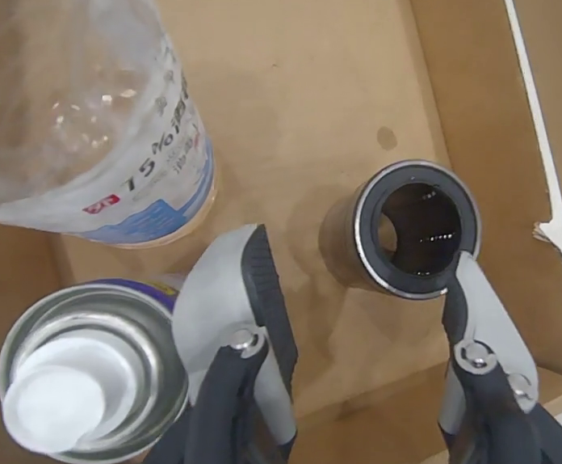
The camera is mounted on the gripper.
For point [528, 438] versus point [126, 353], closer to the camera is point [528, 438].
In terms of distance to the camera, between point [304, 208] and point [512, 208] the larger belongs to point [304, 208].
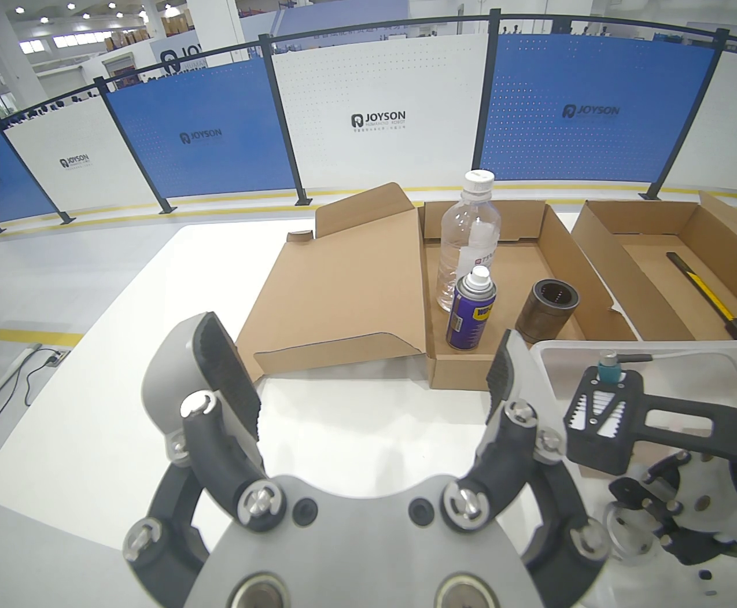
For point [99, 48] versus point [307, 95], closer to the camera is point [307, 95].
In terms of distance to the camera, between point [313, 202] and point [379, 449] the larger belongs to point [313, 202].
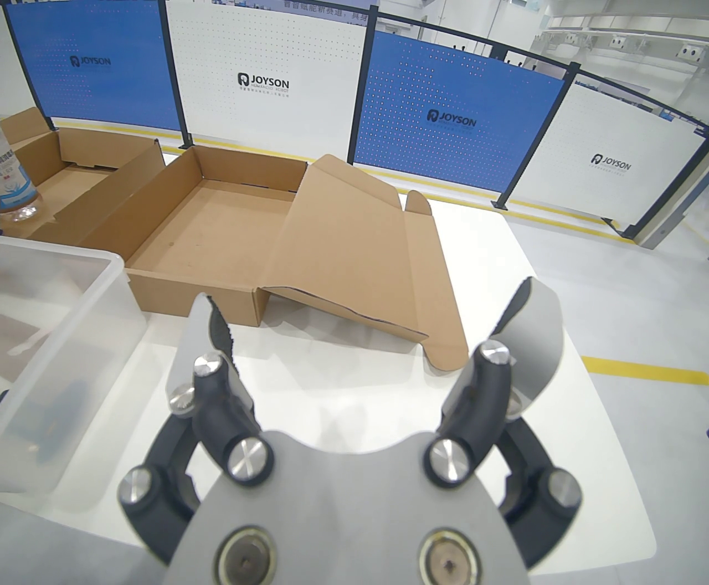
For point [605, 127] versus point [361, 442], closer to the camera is point [361, 442].
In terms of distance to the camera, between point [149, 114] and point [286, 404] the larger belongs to point [149, 114].
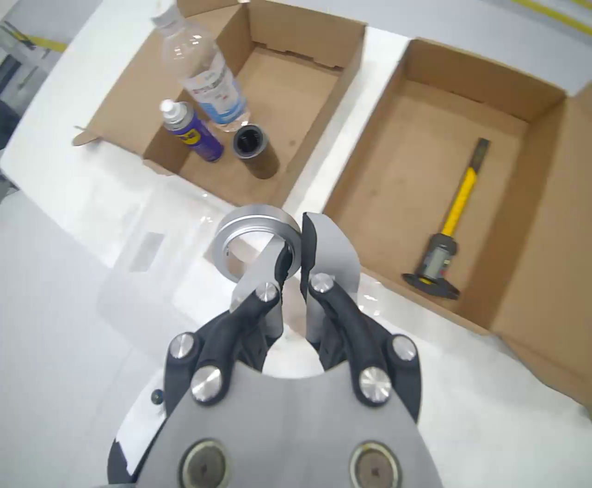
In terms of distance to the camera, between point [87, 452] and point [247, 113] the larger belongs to point [87, 452].
